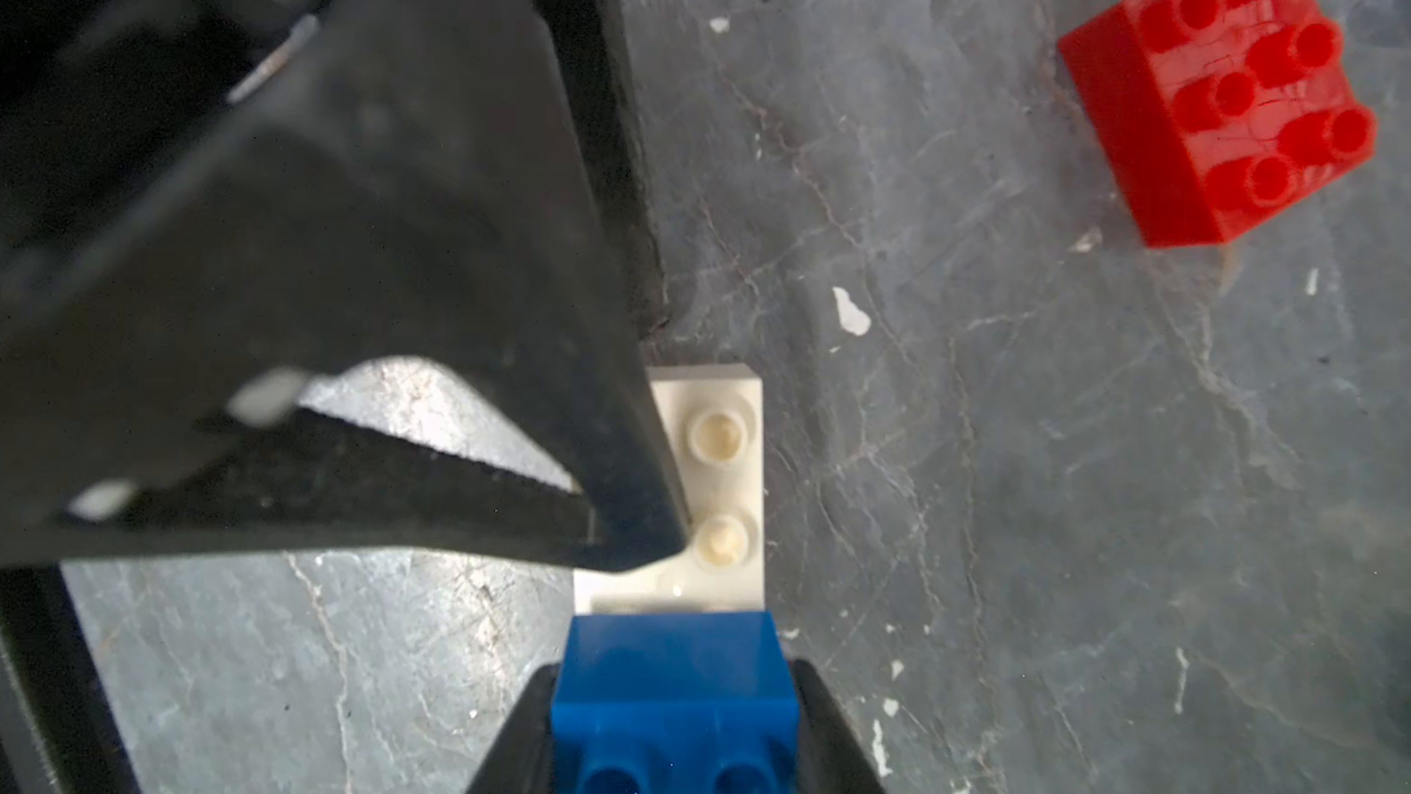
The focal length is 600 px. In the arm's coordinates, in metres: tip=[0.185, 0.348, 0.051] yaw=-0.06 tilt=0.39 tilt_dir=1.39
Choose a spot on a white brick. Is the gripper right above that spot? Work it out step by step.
White brick: at (720, 468)
Going straight down, the gripper lands at: (674, 694)
Error right in the picture ≈ 0.008 m
Error up in the picture ≈ 0.034 m
Picture right, in the arm's axes = (cos(yaw), sin(yaw)) = (cos(-0.06), sin(-0.06)) = (0.998, -0.060)
Picture up, in the arm's axes = (-sin(yaw), cos(yaw)) = (0.060, 0.998)
Move = error right · picture right + error up · picture up = 0.008 · (0.998, -0.060) + 0.034 · (0.060, 0.998) = (0.010, 0.033) m
New position = tip + move = (0.185, 0.348) + (0.010, 0.033) = (0.195, 0.381) m
Length of the move = √(0.010² + 0.033²) = 0.034 m
Lined up (within 0.02 m)? 0.034 ≥ 0.02, so no
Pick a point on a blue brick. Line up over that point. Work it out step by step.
Blue brick: at (673, 680)
Going straight down, the gripper lands at: (674, 694)
Error right in the picture ≈ -0.001 m
Error up in the picture ≈ 0.011 m
Picture right, in the arm's axes = (cos(yaw), sin(yaw)) = (cos(-0.06), sin(-0.06)) = (0.998, -0.060)
Picture up, in the arm's axes = (-sin(yaw), cos(yaw)) = (0.060, 0.998)
Move = error right · picture right + error up · picture up = -0.001 · (0.998, -0.060) + 0.011 · (0.060, 0.998) = (0.000, 0.011) m
New position = tip + move = (0.185, 0.348) + (0.000, 0.011) = (0.185, 0.359) m
Length of the move = √(0.000² + 0.011²) = 0.011 m
Lined up to begin with (within 0.02 m)? 0.011 < 0.02, so yes
